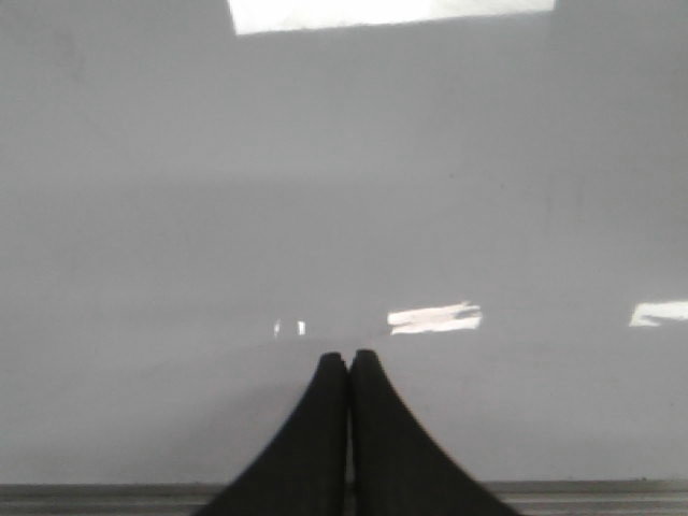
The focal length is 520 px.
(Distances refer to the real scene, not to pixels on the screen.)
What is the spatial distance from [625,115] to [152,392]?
159mm

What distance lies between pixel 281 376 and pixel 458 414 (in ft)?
0.170

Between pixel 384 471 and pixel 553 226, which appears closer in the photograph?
pixel 384 471

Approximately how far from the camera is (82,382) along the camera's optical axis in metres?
0.151

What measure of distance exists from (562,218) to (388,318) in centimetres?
5.9

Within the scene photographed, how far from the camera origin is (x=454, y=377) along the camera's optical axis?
0.499 ft

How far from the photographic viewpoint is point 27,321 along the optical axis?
0.152m

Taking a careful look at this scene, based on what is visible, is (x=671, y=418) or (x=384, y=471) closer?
(x=384, y=471)

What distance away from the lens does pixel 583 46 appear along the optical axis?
0.156 meters

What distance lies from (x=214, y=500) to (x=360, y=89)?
12.1cm

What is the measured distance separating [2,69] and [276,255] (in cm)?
9.7

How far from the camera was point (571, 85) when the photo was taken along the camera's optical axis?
15.6 centimetres

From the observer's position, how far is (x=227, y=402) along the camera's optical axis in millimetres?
151

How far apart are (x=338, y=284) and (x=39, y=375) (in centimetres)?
8.9

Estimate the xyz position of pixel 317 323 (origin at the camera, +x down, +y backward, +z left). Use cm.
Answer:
(2.2, -15.2, 0.9)

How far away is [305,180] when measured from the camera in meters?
0.154

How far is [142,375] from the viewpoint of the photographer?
0.151m

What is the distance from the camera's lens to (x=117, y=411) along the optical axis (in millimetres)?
151

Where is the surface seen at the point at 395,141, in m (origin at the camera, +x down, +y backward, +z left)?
(-0.031, -0.155, -0.014)

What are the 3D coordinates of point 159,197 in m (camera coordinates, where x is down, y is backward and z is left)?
(-0.014, -0.154, 0.055)
